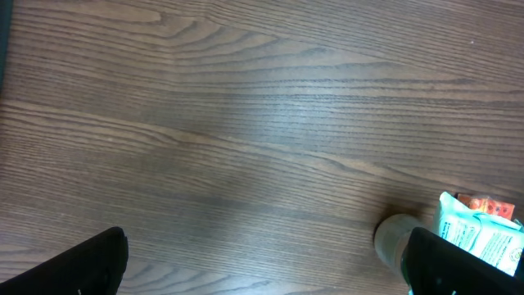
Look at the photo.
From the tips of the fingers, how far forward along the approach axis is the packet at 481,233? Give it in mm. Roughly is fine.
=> 94
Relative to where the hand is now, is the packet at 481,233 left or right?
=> right
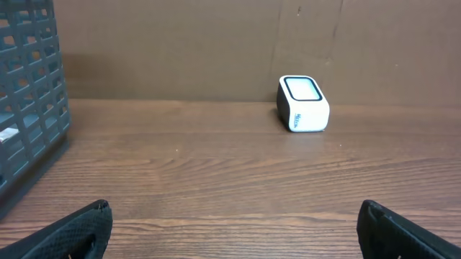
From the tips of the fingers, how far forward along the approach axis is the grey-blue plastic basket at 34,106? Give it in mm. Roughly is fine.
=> 211
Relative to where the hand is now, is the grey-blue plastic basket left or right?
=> left
